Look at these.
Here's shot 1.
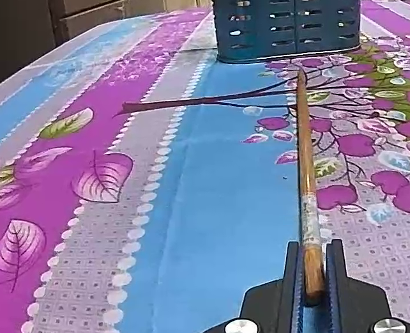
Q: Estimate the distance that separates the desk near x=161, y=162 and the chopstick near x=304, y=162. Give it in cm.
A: Approx. 8.1 cm
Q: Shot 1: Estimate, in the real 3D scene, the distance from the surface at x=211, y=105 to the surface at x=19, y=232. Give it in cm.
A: Approx. 15.9 cm
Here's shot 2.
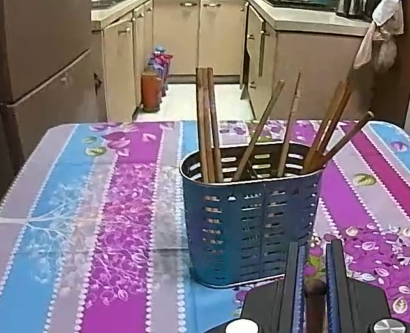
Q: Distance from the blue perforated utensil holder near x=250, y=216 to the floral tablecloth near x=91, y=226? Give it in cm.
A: Approx. 25.8 cm
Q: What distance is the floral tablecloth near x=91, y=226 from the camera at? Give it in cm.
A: Approx. 53.9 cm
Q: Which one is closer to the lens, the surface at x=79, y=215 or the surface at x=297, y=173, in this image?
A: The surface at x=297, y=173
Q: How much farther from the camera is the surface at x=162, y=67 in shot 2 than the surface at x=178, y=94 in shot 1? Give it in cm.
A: 260.4 cm
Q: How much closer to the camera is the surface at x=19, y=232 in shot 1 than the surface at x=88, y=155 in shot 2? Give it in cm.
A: 52.7 cm
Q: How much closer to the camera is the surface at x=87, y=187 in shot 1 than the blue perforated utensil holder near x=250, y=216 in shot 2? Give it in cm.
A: 18.3 cm
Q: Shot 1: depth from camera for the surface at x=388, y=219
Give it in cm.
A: Approx. 14.4 cm
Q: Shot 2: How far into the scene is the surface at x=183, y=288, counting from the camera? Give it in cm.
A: Approx. 44.0 cm
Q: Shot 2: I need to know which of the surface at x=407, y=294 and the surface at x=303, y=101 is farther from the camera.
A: The surface at x=303, y=101
